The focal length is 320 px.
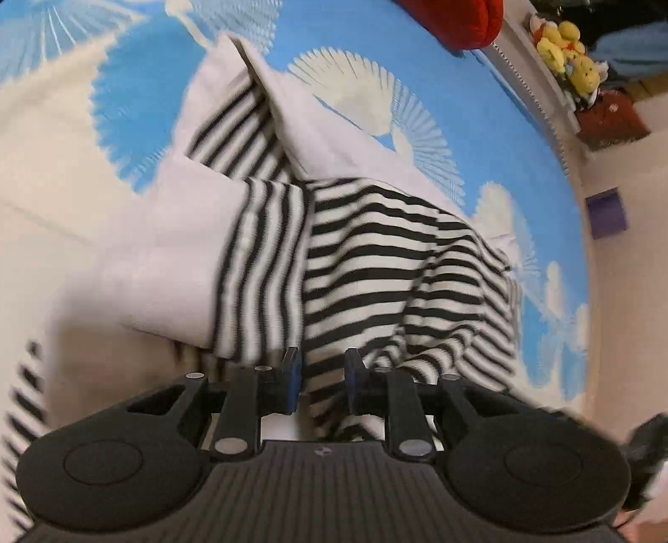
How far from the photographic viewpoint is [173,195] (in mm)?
172

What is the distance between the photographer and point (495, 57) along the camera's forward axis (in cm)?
76.0

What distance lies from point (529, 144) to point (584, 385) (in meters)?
0.77

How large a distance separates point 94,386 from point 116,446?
0.13 meters

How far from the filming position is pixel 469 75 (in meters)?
0.55

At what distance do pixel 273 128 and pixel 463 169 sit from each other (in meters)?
0.30

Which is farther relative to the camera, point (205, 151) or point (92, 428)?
point (205, 151)

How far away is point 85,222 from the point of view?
0.14 metres

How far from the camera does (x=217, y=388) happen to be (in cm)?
8.7

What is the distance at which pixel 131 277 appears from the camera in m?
0.16

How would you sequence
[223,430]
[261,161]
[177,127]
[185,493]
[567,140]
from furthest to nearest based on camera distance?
[567,140]
[261,161]
[177,127]
[223,430]
[185,493]

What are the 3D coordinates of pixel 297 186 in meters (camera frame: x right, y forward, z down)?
(-0.026, 0.215, -0.061)

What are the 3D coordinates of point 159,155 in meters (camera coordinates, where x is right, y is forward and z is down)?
(-0.118, 0.179, -0.080)

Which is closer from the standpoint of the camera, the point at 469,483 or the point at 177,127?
the point at 469,483

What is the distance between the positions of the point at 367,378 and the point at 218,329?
105 mm

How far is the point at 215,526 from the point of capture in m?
0.04

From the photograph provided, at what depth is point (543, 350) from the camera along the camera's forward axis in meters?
0.49
